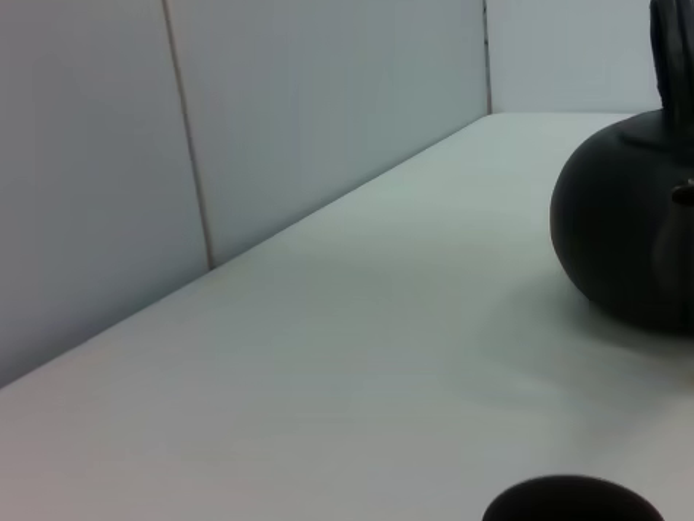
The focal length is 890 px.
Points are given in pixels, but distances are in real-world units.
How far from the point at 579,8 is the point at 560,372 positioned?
474 millimetres

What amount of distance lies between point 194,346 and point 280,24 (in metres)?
0.230

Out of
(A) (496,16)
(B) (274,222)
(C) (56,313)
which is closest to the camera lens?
(C) (56,313)

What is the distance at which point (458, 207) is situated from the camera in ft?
1.985

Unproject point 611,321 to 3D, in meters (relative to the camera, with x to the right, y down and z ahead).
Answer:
(0.127, 0.029, 0.427)

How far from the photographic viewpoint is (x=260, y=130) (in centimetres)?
57.1

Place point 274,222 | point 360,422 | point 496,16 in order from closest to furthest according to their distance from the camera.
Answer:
point 360,422 → point 274,222 → point 496,16

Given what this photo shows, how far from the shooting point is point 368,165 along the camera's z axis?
682 mm

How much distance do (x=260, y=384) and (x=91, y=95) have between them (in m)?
0.176

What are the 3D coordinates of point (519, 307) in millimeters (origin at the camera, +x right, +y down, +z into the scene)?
(88, 24, 452)

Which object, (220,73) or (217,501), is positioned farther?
(220,73)

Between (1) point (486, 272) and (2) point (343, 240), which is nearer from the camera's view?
(1) point (486, 272)

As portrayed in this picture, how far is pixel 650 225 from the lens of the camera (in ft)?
1.225

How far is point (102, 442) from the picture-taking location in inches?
14.98

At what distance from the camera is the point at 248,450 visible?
1.185ft

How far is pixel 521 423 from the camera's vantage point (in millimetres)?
355

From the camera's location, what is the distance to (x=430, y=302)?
47.1 cm

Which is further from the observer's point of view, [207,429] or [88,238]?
[88,238]

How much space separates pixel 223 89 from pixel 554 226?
0.737ft

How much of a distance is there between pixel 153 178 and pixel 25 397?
0.141m

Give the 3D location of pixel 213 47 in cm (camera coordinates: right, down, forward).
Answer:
(-7.9, -12.6, 52.4)

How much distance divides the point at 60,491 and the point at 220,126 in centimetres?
25.7

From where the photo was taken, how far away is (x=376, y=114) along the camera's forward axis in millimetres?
680
